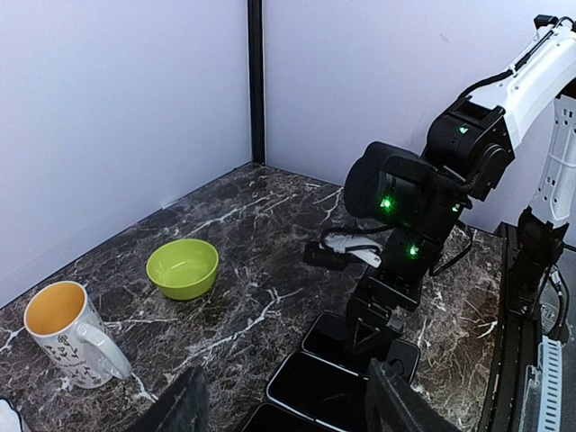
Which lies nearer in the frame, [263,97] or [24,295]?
[24,295]

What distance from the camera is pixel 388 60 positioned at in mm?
621

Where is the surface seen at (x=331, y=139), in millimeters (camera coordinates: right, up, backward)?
(137, 209, -809)

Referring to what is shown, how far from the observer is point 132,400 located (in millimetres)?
299

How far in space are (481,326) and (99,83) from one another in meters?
0.786

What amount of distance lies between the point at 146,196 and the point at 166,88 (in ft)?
0.827

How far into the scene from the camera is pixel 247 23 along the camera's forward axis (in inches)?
29.52

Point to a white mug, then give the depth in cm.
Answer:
[67, 336], 25.3 cm

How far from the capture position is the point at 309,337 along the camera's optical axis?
384 mm

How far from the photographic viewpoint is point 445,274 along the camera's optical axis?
48.4cm

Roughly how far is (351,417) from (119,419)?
26.8 centimetres

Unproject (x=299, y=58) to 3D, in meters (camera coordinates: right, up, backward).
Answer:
(0.049, 0.421, -0.748)

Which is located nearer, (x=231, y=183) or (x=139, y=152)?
(x=139, y=152)

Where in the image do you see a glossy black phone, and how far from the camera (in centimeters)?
[329,336], 38.3 centimeters

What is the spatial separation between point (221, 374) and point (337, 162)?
2.086 ft

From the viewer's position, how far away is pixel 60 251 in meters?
0.511

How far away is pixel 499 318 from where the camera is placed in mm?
389

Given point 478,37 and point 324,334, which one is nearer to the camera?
point 324,334

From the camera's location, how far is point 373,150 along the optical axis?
0.261 m

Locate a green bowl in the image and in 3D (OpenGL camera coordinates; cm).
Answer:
[183, 267], at (-16.2, -8.3, -49.0)
